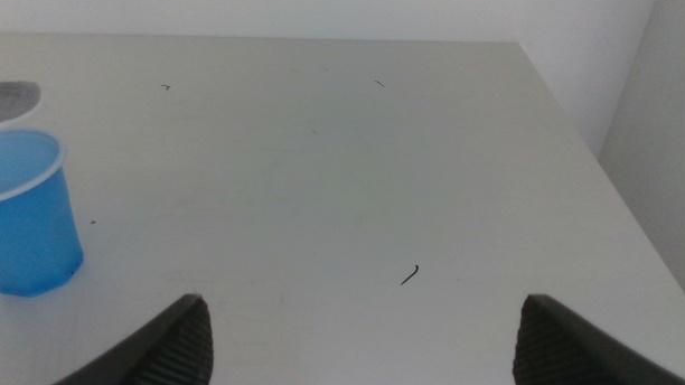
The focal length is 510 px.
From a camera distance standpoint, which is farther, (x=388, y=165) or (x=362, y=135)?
(x=362, y=135)

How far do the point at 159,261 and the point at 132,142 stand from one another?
145mm

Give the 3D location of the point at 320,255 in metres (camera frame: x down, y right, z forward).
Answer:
(0.040, -0.014, 0.319)

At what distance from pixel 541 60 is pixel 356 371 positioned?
528mm

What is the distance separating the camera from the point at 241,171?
1.276ft

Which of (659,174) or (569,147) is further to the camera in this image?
(659,174)

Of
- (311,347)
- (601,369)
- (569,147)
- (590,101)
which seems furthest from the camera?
(590,101)

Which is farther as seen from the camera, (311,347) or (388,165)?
(388,165)

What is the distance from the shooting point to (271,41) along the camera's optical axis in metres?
0.594

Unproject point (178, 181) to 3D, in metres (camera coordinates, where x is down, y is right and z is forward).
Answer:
(-0.008, -0.122, 0.376)

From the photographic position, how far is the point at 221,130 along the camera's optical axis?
1.427 feet

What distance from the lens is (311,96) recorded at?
491 millimetres

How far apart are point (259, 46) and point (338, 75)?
0.116 meters

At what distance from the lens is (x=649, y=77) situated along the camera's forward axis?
2.013ft

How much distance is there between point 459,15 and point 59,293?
20.23 inches

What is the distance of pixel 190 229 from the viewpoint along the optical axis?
1.097 feet

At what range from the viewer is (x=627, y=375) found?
0.080 meters

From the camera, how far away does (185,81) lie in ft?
1.663

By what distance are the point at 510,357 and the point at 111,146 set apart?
33.4cm

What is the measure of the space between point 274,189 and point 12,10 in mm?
439

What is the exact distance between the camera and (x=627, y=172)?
66.0cm

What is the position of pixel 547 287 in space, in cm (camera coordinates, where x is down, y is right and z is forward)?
(5.7, 12.3, 30.6)

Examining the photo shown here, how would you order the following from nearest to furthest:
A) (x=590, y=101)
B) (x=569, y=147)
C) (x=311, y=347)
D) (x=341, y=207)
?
(x=311, y=347)
(x=341, y=207)
(x=569, y=147)
(x=590, y=101)
